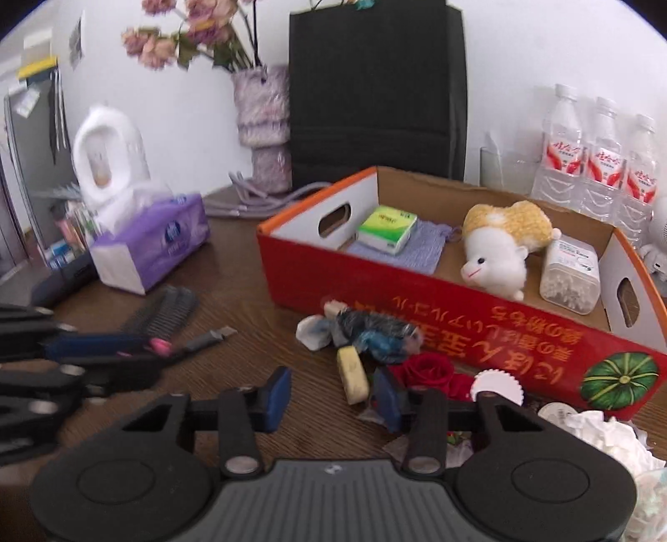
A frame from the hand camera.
Question: closer one? the surface at column 354, row 57 / the surface at column 541, row 387
Answer: the surface at column 541, row 387

Question: how far past the surface at column 457, row 408 is the surface at column 83, row 281, depth-wise
In cm, please.
Answer: approx. 23.7cm

Question: From the camera, how far is the surface at column 459, row 209 (cm)?
Answer: approx. 34.4cm

Question: How far from the camera would you say the surface at column 556, row 283 is (cm)?
Answer: approx. 23.4cm

Question: Give the depth of the surface at column 542, row 98 relative to the camera. In cm, please.
Answer: approx. 28.6cm

Question: Straight-line distance, the surface at column 459, row 209 to the surface at column 541, row 387 (cm)?
Answer: approx. 24.4cm

Question: How far apart are the surface at column 354, row 57 and the surface at column 556, row 283 in real space, point to point (cm)?
Answer: approx. 35.9cm

